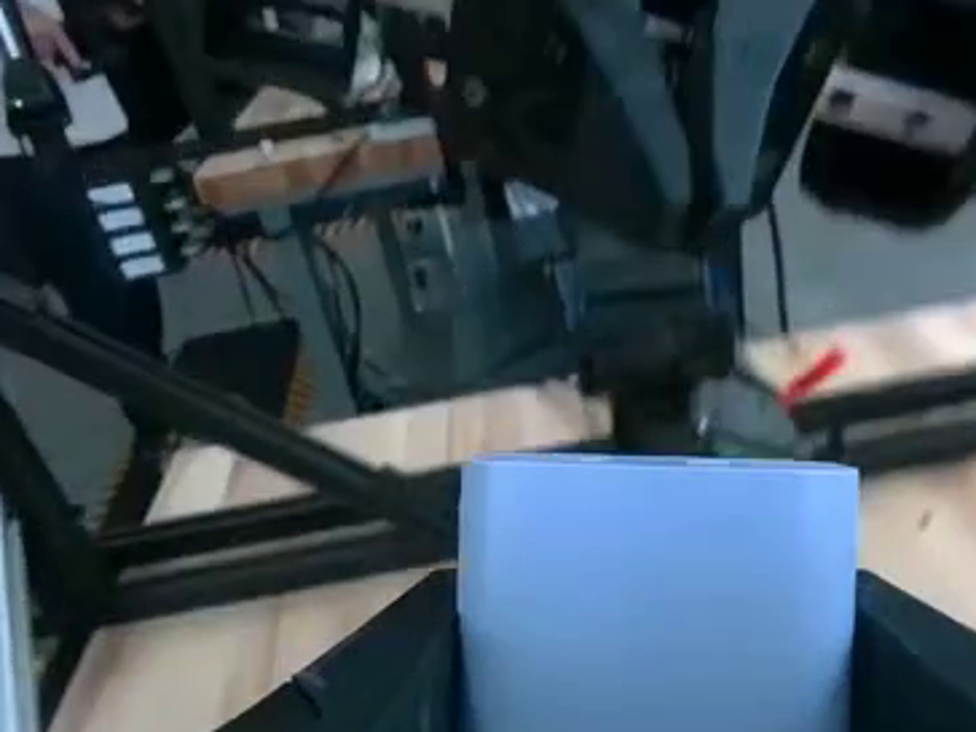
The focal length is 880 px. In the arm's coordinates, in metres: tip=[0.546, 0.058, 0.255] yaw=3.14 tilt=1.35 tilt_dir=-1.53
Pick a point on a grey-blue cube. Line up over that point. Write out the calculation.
Grey-blue cube: pixel (655, 668)
Where the gripper would land: below the picture
Error right in the picture: about -0.001 m
Error up in the picture: about -0.018 m (measured in the arm's xy plane; from this camera angle, the point appears above the landing spot)
Picture right, in the arm's axes = (cos(yaw), sin(yaw)) = (cos(3.14), sin(3.14)) = (-1.000, 0.002)
Picture up, in the arm's axes = (-sin(yaw), cos(yaw)) = (-0.002, -1.000)
Move = error right * picture right + error up * picture up = -0.001 * (-1.000, 0.002) + (-0.018) * (-0.002, -1.000) = (0.001, 0.018) m
Target = tip + move = (0.546, 0.058) + (0.001, 0.018) = (0.547, 0.076) m
Distance to move = sqrt(0.001^2 + 0.018^2) = 0.018 m
Lined up to begin with (within 0.02 m)? 0.018 < 0.02, so yes
